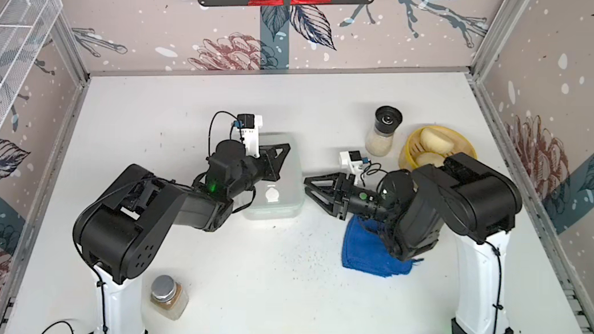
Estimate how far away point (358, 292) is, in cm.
84.0
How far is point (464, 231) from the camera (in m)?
0.567
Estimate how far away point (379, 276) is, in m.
0.851
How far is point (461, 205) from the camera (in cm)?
56.1
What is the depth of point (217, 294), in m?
0.836
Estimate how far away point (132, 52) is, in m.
1.228
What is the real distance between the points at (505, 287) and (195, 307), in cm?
54.9
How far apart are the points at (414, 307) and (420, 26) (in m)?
0.748
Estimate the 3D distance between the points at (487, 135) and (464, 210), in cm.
62.8
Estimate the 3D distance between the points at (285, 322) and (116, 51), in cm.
86.1
